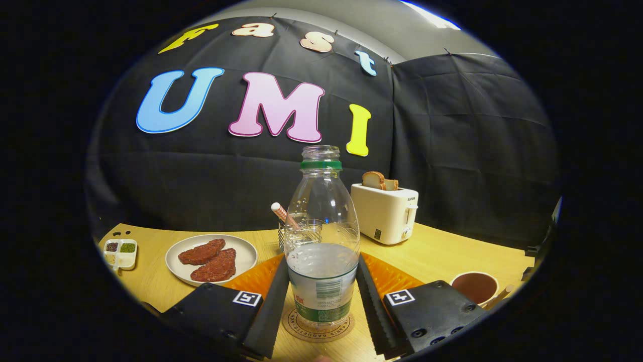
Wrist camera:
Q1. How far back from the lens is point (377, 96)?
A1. Around 89 cm

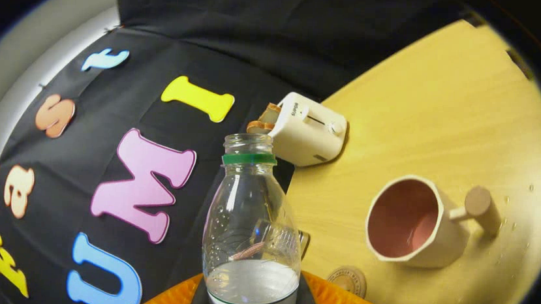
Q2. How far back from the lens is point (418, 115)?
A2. Around 32 cm

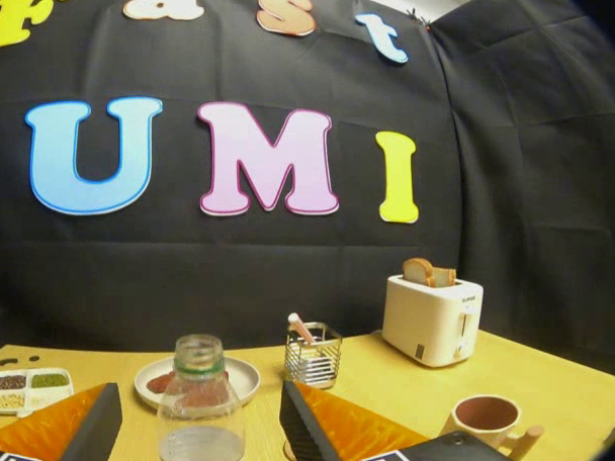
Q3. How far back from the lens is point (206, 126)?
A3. Around 72 cm

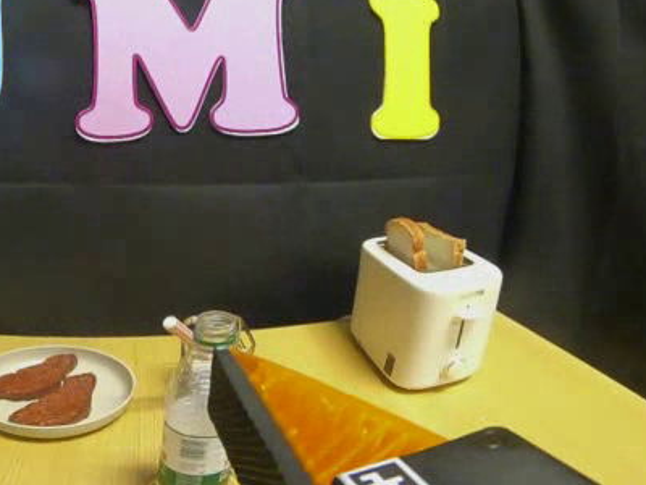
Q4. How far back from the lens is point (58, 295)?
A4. Around 72 cm

